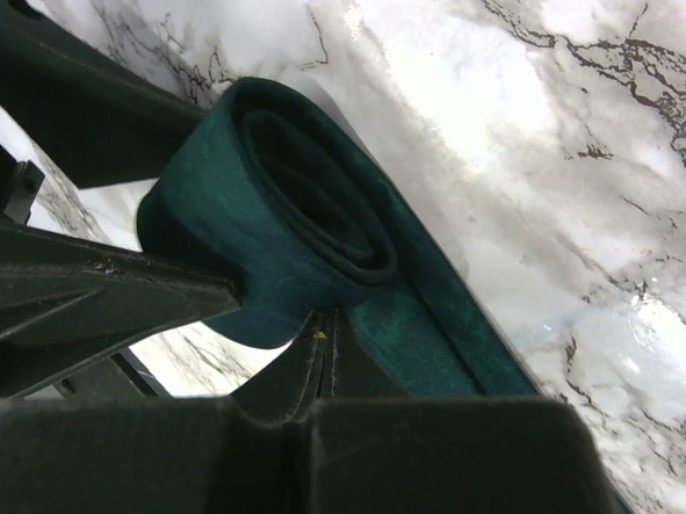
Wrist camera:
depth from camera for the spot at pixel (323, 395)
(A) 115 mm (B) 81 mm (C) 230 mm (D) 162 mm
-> (B) 81 mm
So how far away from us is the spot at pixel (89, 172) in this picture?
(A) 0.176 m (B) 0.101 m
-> (A) 0.176 m
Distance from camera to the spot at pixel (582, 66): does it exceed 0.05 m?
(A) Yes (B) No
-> (A) Yes
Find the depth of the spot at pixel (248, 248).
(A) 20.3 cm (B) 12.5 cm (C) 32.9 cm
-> (B) 12.5 cm
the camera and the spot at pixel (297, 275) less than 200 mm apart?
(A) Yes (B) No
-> (A) Yes
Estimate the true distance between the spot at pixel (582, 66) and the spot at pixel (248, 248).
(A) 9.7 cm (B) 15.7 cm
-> (A) 9.7 cm
